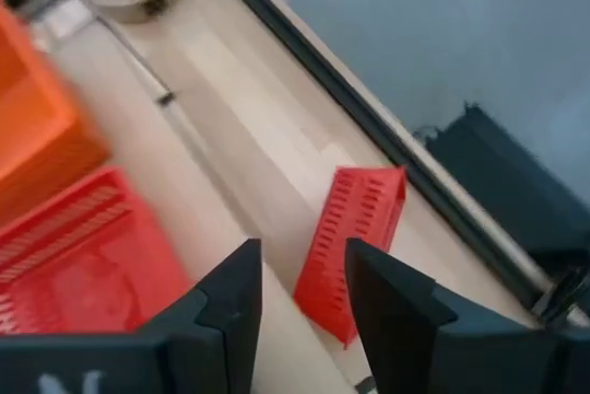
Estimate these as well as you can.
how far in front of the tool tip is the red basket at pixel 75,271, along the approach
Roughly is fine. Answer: Along where the gripper points, the separation between its tips and the red basket at pixel 75,271 is 0.13 m.
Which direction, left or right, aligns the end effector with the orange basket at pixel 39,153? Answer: Relative to my fingers, the orange basket at pixel 39,153 is on my left.
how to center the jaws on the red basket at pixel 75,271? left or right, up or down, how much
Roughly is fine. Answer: Lining up the fingers on the red basket at pixel 75,271 means moving them 0.16 m to the left and 0.09 m down.
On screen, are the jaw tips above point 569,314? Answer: Yes.
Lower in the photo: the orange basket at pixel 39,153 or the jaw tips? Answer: The jaw tips are lower in the photo.
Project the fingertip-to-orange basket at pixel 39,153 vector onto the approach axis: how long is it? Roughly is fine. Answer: Along where the gripper points, the separation between its tips and the orange basket at pixel 39,153 is 0.11 m.
